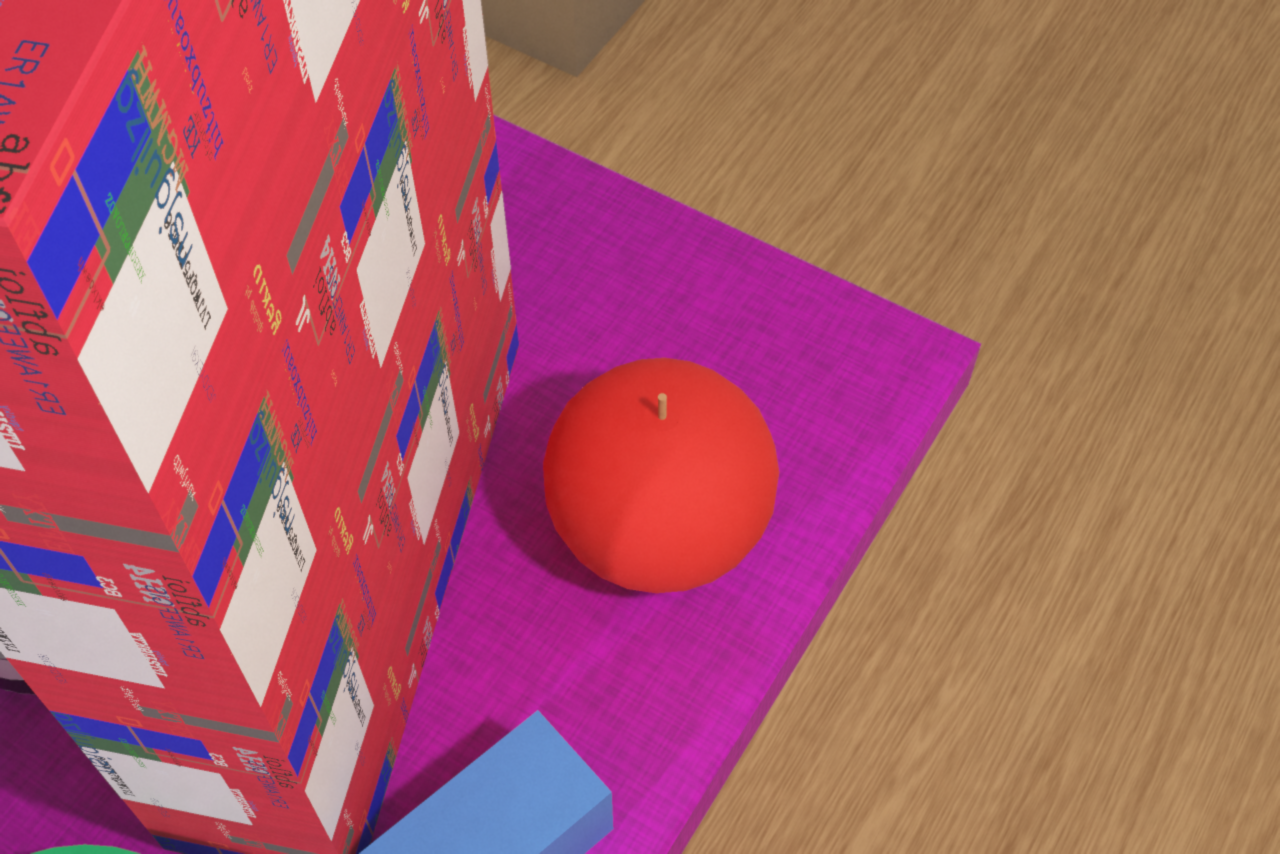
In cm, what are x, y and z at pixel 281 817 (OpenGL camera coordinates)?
(-9.3, -10.1, -40.6)

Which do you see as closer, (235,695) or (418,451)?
(235,695)

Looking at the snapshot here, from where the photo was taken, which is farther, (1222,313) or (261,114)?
(1222,313)

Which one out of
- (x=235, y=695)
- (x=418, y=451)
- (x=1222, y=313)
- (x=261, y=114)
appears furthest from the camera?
(x=1222, y=313)

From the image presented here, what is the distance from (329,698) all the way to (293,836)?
53 mm

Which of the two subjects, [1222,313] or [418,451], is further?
[1222,313]

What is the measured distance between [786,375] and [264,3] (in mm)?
305

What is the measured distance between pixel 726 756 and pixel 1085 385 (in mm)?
1226

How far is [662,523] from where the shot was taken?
0.455 meters

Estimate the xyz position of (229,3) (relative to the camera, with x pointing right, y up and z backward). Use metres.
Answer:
(-0.068, 0.070, -0.260)

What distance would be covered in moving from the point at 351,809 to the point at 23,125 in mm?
264

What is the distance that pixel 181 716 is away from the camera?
1.163ft

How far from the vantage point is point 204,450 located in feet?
0.926

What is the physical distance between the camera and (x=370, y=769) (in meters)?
0.445

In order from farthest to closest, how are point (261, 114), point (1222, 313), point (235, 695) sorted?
point (1222, 313)
point (235, 695)
point (261, 114)

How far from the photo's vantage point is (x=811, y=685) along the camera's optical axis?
143.7cm

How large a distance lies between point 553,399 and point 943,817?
94.4 cm

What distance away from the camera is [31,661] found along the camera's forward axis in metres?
0.344

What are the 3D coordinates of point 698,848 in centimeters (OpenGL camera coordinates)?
(5.1, -36.5, -135.6)

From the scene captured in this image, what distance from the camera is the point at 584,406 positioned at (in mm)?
472

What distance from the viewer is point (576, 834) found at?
0.440 m

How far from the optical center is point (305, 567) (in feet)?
1.159

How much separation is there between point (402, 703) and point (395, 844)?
5.3cm
